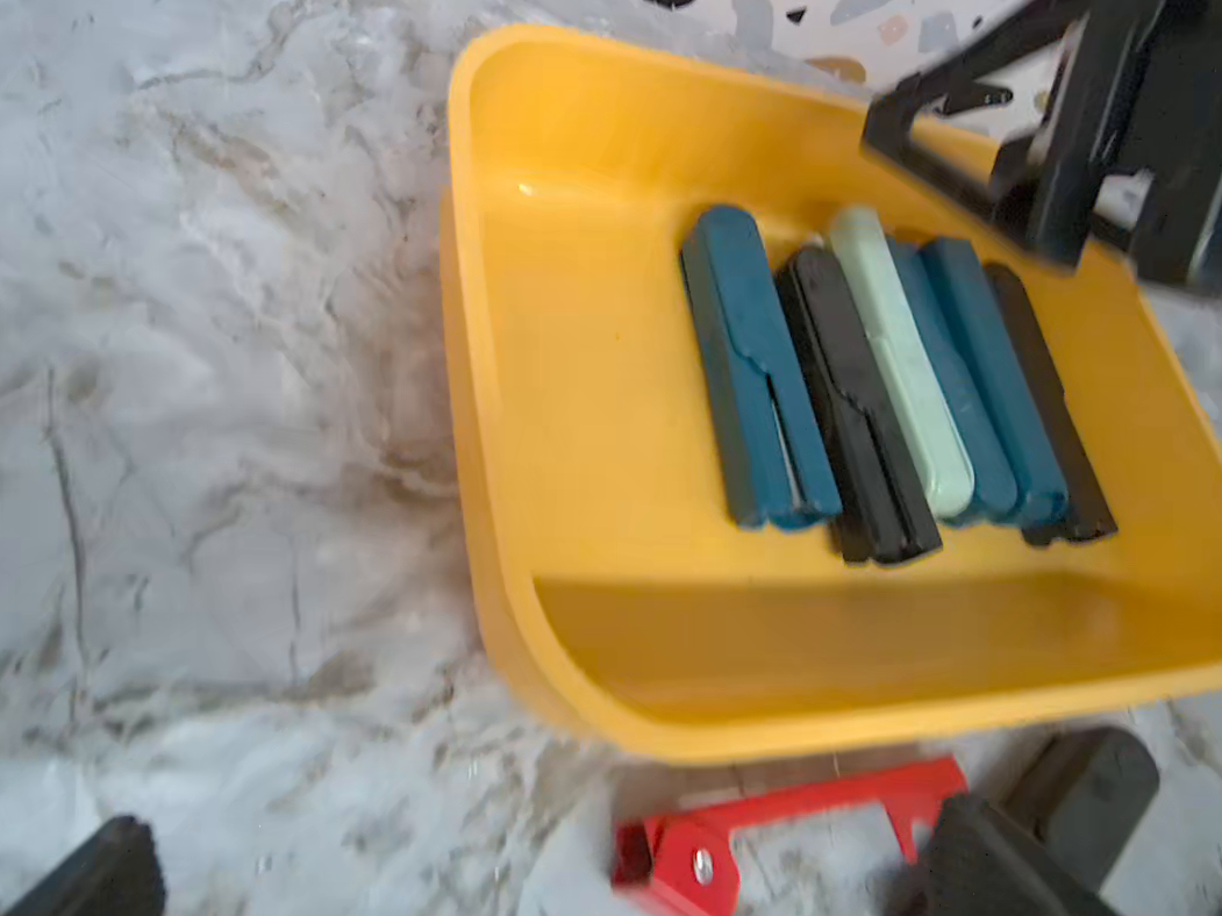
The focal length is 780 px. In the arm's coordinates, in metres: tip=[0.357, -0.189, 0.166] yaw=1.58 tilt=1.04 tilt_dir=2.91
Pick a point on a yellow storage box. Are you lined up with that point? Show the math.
Yellow storage box: pixel (586, 431)
Where the gripper would land if lowered vertically: (319, 869)
Gap right in the picture: about 0.083 m
Gap up in the picture: about 0.141 m
Picture right, in the arm's axes = (cos(yaw), sin(yaw)) = (cos(1.58), sin(1.58)) = (-0.009, 1.000)
Picture up, in the arm's axes = (-sin(yaw), cos(yaw)) = (-1.000, -0.009)
Move = gap right * picture right + gap up * picture up = 0.083 * (-0.009, 1.000) + 0.141 * (-1.000, -0.009) = (-0.142, 0.082) m
Target = tip + move = (0.357, -0.189) + (-0.142, 0.082) = (0.215, -0.107) m
Distance to move = sqrt((-0.142)^2 + 0.082^2) = 0.164 m
Lined up (within 0.02 m)? 0.164 >= 0.02, so no
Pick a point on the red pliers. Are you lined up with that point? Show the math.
Red pliers: pixel (706, 872)
Where the gripper would land if lowered vertically: (319, 869)
Gap right in the picture: about 0.108 m
Gap up in the picture: about 0.000 m
Picture right, in the arm's axes = (cos(yaw), sin(yaw)) = (cos(1.58), sin(1.58)) = (-0.009, 1.000)
Picture up, in the arm's axes = (-sin(yaw), cos(yaw)) = (-1.000, -0.009)
Move = gap right * picture right + gap up * picture up = 0.108 * (-0.009, 1.000) + 0.000 * (-1.000, -0.009) = (-0.001, 0.108) m
Target = tip + move = (0.357, -0.189) + (-0.001, 0.108) = (0.356, -0.081) m
Distance to move = sqrt((-0.001)^2 + 0.108^2) = 0.108 m
Lined up (within 0.02 m)? 0.108 >= 0.02, so no
